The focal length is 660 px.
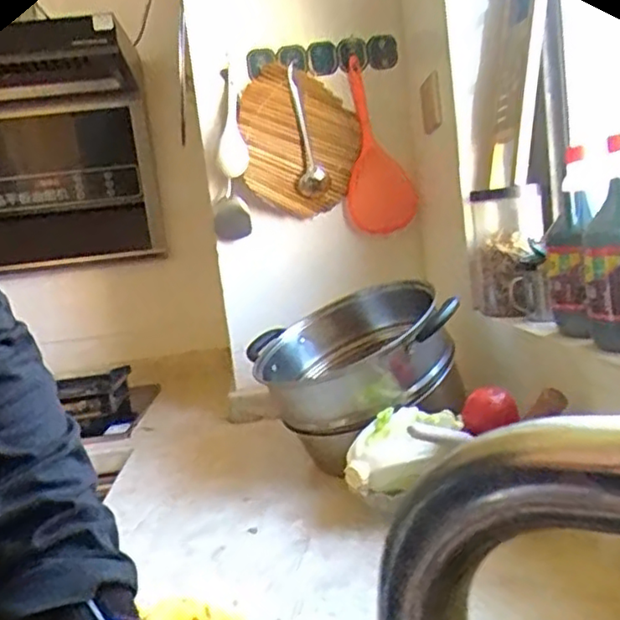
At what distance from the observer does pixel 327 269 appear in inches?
53.18

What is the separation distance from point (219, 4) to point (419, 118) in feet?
1.47

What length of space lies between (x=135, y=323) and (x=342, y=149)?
98.8cm

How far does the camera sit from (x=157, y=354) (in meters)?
1.98

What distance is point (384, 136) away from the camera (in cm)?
128.6

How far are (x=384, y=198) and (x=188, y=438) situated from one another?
633 mm

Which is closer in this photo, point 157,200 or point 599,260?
point 599,260

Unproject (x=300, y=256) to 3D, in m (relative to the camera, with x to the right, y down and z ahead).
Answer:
(-0.020, -0.108, 1.346)

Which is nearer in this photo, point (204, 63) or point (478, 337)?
point (478, 337)

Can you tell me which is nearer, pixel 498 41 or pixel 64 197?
pixel 498 41

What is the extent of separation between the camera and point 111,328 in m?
2.00

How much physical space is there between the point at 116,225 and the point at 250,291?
0.59 m

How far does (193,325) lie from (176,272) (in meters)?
0.16

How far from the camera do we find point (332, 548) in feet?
2.52

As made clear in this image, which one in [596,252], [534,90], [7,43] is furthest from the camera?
[7,43]

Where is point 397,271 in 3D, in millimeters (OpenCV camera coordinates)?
(201, -90, 1520)

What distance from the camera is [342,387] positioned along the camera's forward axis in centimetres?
92.6

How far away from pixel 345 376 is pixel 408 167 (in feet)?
1.79

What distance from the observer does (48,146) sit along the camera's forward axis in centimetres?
176.0

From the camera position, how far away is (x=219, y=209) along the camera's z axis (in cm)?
128.4

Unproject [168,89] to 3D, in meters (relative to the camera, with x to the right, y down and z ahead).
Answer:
(-0.357, -0.558, 1.672)

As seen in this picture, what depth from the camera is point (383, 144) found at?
130.4 centimetres

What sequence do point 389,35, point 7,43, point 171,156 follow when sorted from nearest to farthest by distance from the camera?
1. point 389,35
2. point 7,43
3. point 171,156
